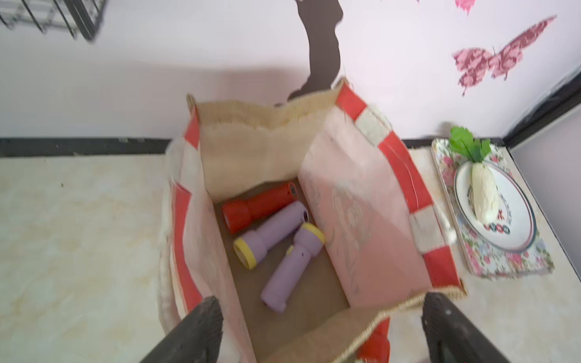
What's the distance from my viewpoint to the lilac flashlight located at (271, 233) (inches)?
about 16.2 in
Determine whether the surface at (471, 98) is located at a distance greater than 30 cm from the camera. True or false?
true
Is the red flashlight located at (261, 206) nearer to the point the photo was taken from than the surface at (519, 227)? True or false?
true
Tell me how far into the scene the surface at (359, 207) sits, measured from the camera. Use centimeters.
about 36.8 cm
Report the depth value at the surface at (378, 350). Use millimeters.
about 368 mm
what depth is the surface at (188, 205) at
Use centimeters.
about 23.2 cm
